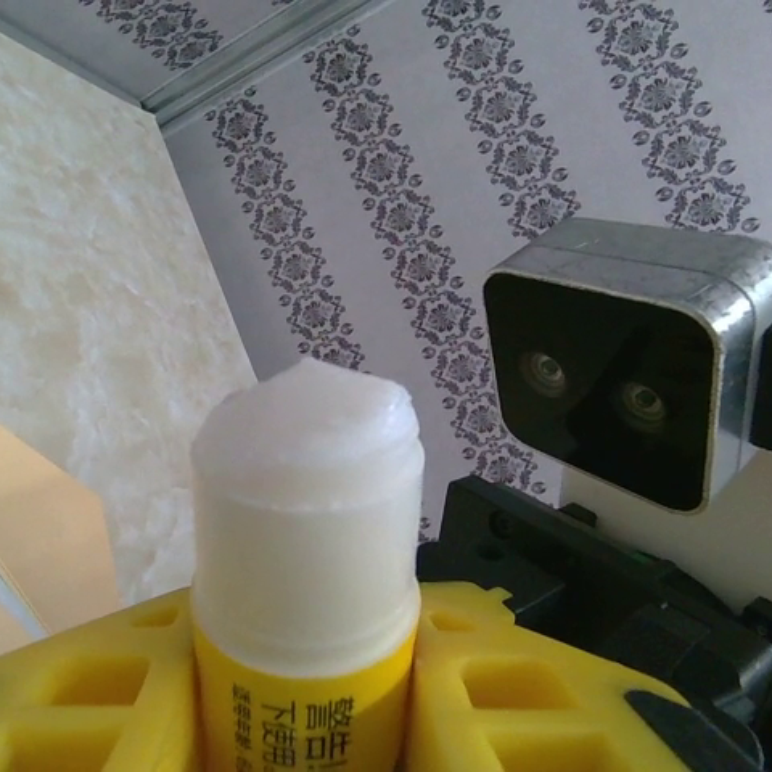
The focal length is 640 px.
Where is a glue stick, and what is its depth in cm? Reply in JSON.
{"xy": [306, 459], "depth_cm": 5.4}
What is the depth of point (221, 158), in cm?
75.4
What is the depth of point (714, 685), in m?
0.102
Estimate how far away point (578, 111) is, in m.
0.629
